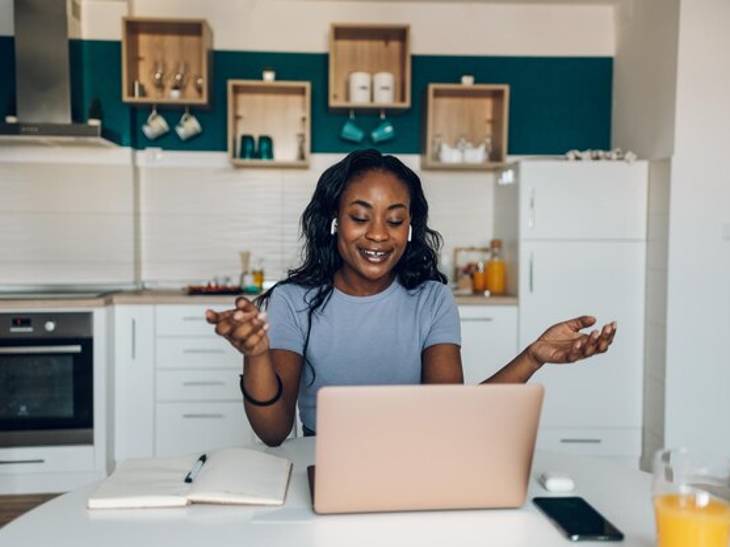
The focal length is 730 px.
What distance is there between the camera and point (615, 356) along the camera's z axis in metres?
3.63

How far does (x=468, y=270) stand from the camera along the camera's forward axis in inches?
160

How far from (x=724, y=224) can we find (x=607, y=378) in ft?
3.01

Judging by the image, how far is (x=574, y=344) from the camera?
4.45ft

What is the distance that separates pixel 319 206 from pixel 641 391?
250 cm

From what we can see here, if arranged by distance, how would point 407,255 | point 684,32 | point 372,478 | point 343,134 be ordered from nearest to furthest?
point 372,478 → point 407,255 → point 684,32 → point 343,134

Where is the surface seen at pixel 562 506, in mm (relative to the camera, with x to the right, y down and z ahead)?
(303, 359, 1117)

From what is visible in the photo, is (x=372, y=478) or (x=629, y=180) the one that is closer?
(x=372, y=478)

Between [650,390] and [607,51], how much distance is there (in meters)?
1.94

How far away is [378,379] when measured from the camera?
174 centimetres

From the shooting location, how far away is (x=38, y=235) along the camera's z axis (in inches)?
155

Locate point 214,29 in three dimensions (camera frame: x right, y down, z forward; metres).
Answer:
(-0.84, -1.37, 4.08)

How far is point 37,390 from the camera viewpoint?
340 cm

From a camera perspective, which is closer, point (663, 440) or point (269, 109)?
point (663, 440)

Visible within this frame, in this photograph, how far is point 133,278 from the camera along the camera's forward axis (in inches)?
157

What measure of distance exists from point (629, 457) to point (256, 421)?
2771mm

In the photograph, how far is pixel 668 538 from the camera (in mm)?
911

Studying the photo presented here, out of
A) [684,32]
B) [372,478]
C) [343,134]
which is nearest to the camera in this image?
[372,478]

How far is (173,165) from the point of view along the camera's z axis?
407 centimetres

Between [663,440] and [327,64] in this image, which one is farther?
[327,64]

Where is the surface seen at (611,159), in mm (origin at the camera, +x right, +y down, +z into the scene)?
(1230, -571, 3640)

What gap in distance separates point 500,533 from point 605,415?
9.33 ft

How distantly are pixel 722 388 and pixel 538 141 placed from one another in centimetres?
168
